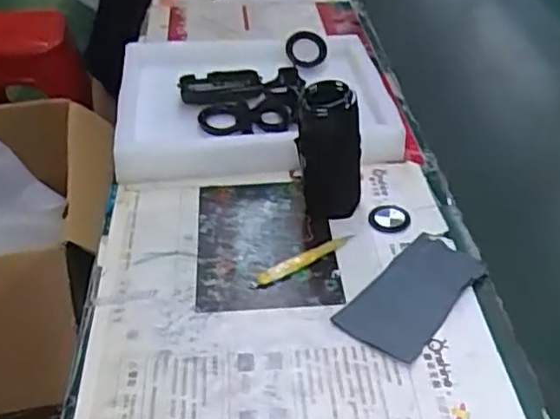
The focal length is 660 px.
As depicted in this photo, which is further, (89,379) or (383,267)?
(383,267)

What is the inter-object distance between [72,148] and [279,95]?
358 millimetres

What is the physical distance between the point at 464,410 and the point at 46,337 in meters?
0.495

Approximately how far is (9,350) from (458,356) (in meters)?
0.525

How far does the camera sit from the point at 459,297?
0.633 m

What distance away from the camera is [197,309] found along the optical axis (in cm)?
64.6

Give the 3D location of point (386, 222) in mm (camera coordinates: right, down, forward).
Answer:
(120, 15, 740)

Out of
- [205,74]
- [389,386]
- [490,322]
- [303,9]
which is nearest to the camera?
[389,386]

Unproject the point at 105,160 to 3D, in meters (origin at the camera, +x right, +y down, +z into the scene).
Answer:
(-0.277, -0.079, 1.055)

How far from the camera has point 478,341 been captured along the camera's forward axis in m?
0.604

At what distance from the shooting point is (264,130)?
33.02 inches

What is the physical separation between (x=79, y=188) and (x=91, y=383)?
1.707 ft

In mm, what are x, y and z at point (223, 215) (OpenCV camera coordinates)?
(-64, 7, 756)

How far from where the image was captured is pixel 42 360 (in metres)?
0.792

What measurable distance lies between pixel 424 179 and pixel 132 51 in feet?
1.597

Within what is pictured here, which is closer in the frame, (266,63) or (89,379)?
(89,379)

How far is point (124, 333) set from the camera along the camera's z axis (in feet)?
2.045

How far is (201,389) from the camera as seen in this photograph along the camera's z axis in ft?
1.874

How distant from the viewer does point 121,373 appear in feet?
1.921

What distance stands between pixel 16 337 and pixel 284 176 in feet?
1.221

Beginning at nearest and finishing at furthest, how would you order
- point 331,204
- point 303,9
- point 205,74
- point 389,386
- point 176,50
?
point 389,386
point 331,204
point 205,74
point 176,50
point 303,9

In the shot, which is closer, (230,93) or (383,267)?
(383,267)

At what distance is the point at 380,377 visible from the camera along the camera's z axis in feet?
1.875
